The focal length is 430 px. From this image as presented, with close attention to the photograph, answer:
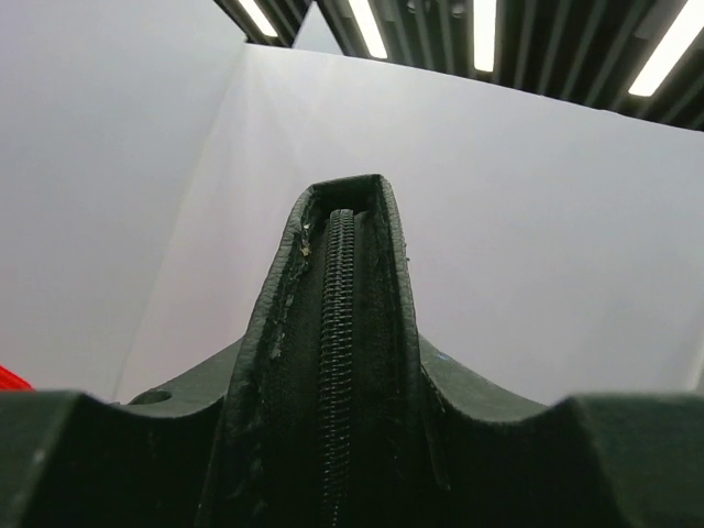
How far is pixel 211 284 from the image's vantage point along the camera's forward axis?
93.7 centimetres

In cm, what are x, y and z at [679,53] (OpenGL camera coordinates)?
(160.5, 102.5, -203.9)

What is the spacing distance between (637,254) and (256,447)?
0.796 meters

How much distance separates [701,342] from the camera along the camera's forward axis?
2.178 feet

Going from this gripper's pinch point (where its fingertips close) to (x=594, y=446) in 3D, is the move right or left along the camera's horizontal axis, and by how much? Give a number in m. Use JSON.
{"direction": "right", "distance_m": 0.021}

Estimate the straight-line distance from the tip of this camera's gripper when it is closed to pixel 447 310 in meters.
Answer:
0.657

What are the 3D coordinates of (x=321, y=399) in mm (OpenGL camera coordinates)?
(-4, -26, -86)

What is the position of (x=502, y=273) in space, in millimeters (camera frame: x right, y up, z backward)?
(278, -9, -753)

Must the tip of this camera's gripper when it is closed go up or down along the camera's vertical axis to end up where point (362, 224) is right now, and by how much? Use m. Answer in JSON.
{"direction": "up", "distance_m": 0.029}

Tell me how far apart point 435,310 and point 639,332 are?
12.86 inches

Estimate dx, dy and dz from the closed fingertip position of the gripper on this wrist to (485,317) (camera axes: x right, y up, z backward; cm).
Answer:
(25.1, -6.9, -60.6)

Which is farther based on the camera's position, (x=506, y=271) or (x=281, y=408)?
(x=506, y=271)

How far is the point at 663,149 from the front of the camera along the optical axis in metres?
0.701

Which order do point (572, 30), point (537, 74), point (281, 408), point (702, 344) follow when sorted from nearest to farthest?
point (281, 408)
point (702, 344)
point (572, 30)
point (537, 74)

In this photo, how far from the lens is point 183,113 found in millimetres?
917

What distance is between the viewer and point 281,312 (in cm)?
9.0

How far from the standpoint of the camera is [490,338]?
2.463 ft

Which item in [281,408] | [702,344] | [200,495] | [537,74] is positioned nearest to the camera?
[200,495]

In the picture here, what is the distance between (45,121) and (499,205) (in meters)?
0.773

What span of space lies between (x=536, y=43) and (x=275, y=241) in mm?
2277

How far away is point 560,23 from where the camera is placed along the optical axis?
7.154 ft

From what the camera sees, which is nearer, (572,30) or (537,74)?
(572,30)

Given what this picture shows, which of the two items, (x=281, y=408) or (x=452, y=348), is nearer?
(x=281, y=408)

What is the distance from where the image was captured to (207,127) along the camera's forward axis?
98.4 centimetres

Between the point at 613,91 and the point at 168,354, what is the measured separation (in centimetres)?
284.2

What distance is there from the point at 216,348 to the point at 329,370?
2.905ft

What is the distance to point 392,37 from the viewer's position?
2.740 metres
